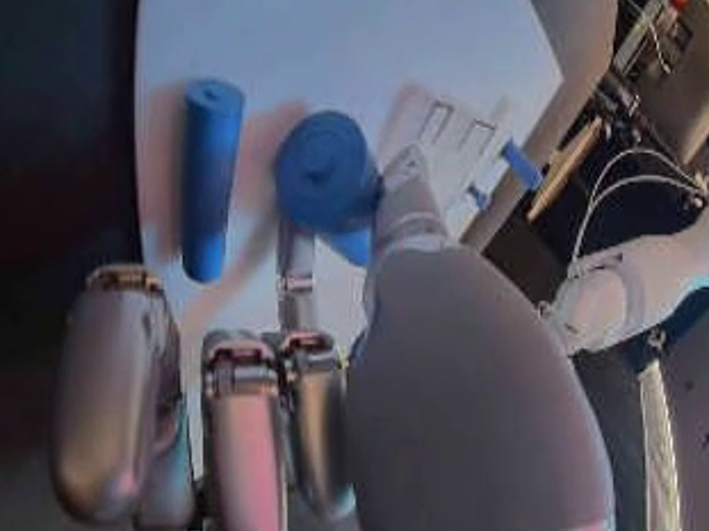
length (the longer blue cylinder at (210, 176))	50 mm
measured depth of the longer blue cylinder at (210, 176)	72 mm
